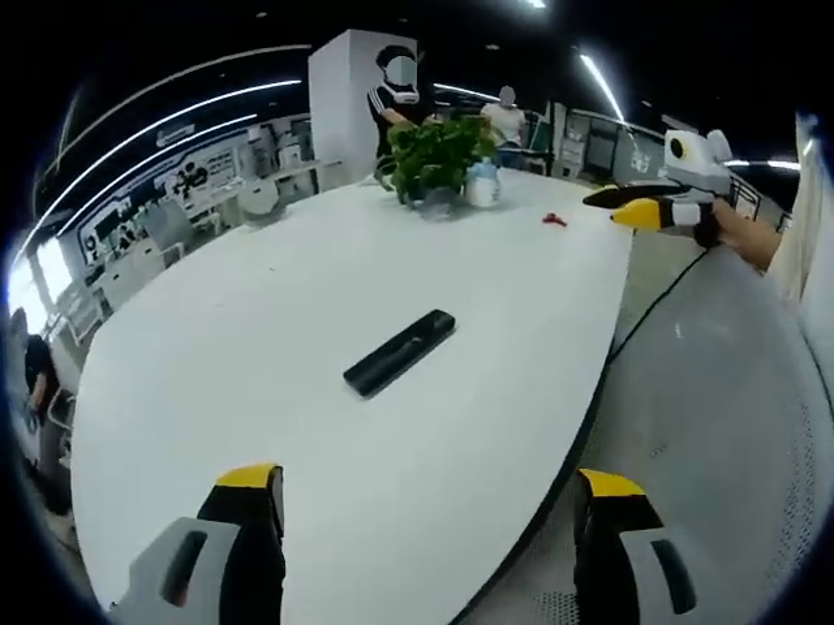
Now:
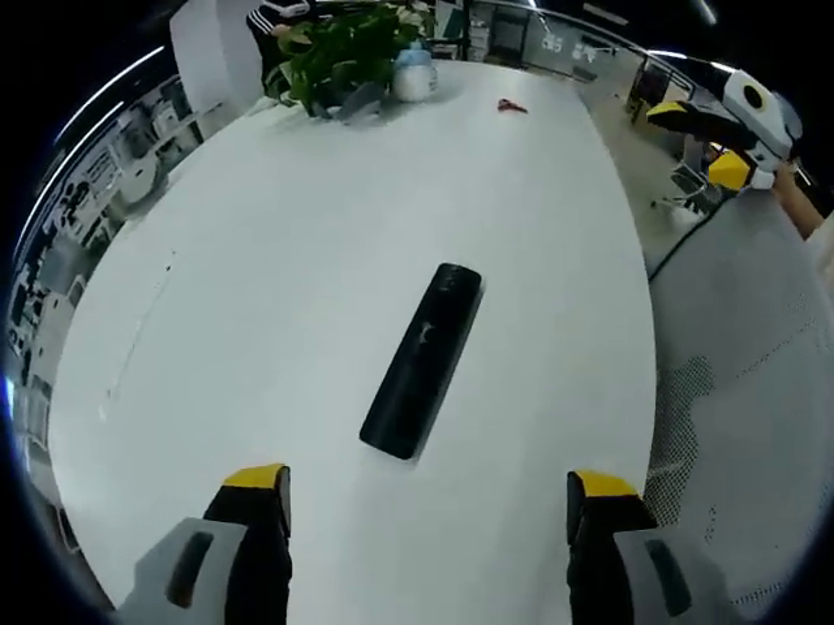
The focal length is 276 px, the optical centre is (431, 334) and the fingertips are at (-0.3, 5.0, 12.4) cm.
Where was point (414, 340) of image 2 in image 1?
[405, 342]
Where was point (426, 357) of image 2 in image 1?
[408, 352]
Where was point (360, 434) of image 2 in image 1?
[344, 373]
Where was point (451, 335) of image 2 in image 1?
[423, 345]
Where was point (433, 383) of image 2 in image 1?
[400, 363]
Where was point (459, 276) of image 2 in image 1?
[443, 317]
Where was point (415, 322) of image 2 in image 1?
[405, 332]
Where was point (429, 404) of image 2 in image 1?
[392, 373]
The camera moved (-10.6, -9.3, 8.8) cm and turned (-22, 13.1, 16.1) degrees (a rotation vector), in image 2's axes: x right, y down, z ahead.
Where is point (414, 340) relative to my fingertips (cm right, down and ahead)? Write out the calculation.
In image 1: (405, 342)
Lens distortion: small
Without the rotation = (405, 342) rotated by (22, -13.1, -16.1) degrees = (323, 248)
Shift in y = 248 - 340 = -92 px
Pixels from centre = 248 - 334 = -86 px
Depth = (focal length * move down - pixels from centre * move ahead) / shift = (276 * (-9.3) - (-86) * 8.8) / (-92) = (-2566.8 - (-756.8)) / (-92) = -1810 / (-92) = 19.7 cm
Right of the camera = (x - centre x) * depth / focal length = (414 - 431) * 19.7 / 276 = -1.2 cm
Down from the camera = (y - centre y) * depth / focal length = (340 - 334) * 19.7 / 276 = 0.4 cm
Offset = (right, down, depth) - fingertips = (-1.2, 0.4, 19.7) - (-0.3, 5.0, 12.4) = (-0.9, -4.6, 7.3) cm
Between the fingers? no
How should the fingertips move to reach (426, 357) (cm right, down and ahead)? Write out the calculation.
In image 1: (408, 352)
Lens distortion: small
Without the rotation = (408, 352) rotated by (22, -13.1, -16.1) degrees = (330, 258)
Shift in y = 258 - 357 = -99 px
Pixels from centre = 258 - 334 = -76 px
Depth = (focal length * move down - pixels from centre * move ahead) / shift = (276 * (-9.3) - (-76) * 8.8) / (-99) = (-2566.8 - (-668.8)) / (-99) = -1898 / (-99) = 19.2 cm
Right of the camera = (x - centre x) * depth / focal length = (426 - 431) * 19.2 / 276 = -0.3 cm
Down from the camera = (y - centre y) * depth / focal length = (357 - 334) * 19.2 / 276 = 1.6 cm
Offset = (right, down, depth) - fingertips = (-0.3, 1.6, 19.2) - (-0.3, 5.0, 12.4) = (0.0, -3.4, 6.8) cm
Between the fingers? no
